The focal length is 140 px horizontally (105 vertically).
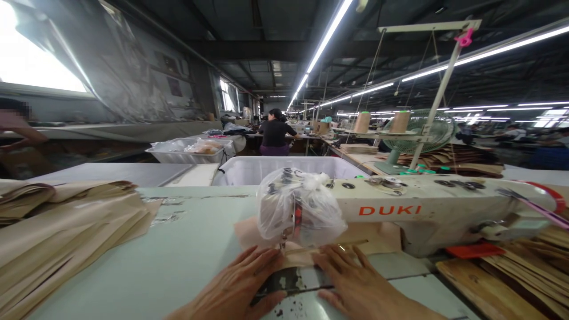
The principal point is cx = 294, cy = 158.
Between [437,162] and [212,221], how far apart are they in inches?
47.37

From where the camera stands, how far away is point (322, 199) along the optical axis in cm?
18.8

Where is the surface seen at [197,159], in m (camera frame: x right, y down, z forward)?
(-0.964, 0.012, 1.368)

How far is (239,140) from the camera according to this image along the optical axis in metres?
1.939

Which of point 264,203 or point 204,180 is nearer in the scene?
point 264,203

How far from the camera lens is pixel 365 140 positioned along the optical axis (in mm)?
1512

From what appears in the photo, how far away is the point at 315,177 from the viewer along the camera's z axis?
0.703 feet

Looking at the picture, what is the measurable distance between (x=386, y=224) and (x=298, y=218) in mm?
301

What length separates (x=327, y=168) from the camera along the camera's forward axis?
1253 millimetres

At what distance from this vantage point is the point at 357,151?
4.349 ft

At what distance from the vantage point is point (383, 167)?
95.8 centimetres

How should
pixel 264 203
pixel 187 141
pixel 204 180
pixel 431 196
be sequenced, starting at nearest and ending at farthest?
pixel 264 203, pixel 431 196, pixel 204 180, pixel 187 141

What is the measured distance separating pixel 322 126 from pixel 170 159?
2442 mm

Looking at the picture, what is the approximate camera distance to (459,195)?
23.7 centimetres

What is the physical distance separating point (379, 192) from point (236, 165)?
1133 mm

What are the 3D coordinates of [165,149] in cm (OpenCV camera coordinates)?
(-131.3, -13.3, 139.5)

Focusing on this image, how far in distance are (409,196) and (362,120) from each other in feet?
1.457

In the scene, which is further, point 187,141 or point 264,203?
point 187,141

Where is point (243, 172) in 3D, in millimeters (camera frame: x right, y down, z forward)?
(-441, 156, 1191)

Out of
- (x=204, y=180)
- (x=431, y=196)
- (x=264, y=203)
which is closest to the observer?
(x=264, y=203)

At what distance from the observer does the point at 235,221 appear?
38.7 cm

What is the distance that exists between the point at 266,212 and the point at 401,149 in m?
1.098
